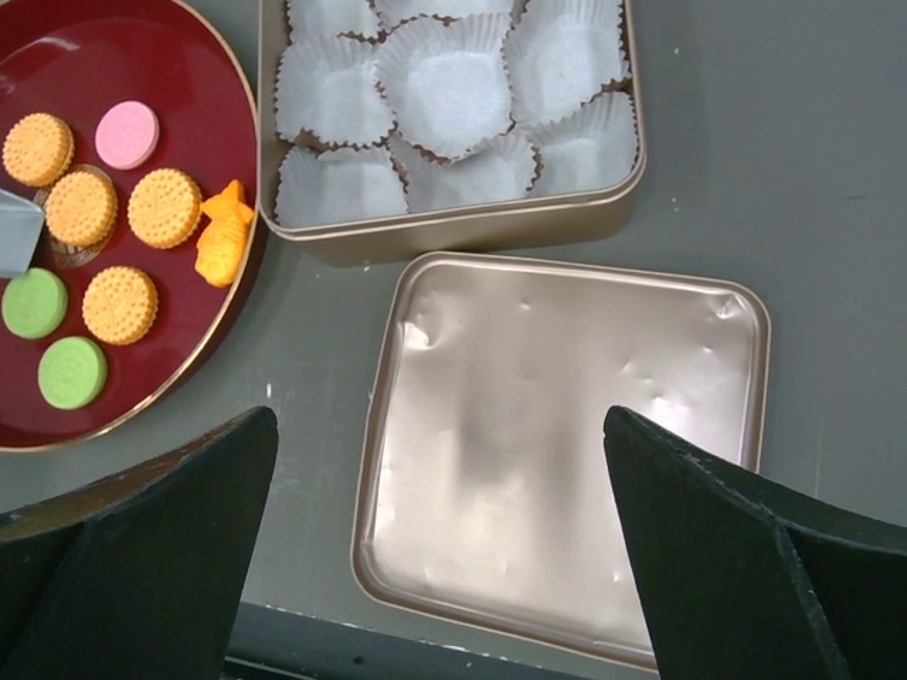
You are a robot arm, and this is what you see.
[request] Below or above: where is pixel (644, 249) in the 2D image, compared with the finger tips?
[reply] above
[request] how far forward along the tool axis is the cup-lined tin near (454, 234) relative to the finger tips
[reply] 0.140 metres
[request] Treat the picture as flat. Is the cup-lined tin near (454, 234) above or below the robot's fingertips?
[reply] above
